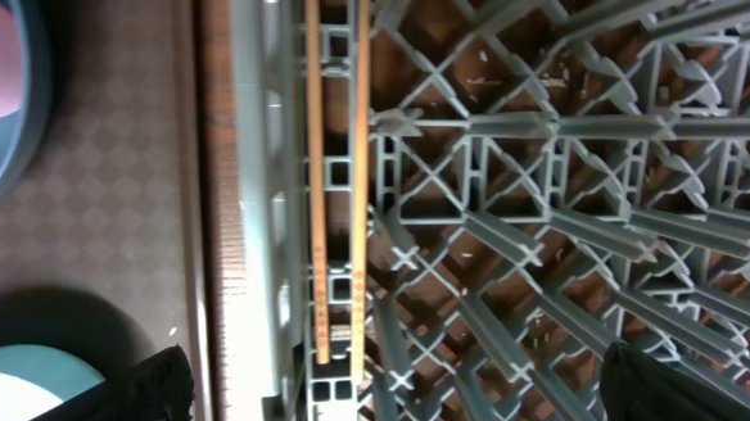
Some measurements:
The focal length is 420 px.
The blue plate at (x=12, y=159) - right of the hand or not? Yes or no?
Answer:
no
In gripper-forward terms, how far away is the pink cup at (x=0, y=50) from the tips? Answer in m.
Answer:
about 0.148 m
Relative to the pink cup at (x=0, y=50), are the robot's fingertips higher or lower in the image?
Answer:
lower
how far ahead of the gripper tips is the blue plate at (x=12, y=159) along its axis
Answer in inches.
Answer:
about 4.0 in
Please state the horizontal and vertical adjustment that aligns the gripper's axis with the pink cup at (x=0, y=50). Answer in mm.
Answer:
left: 191 mm / up: 66 mm
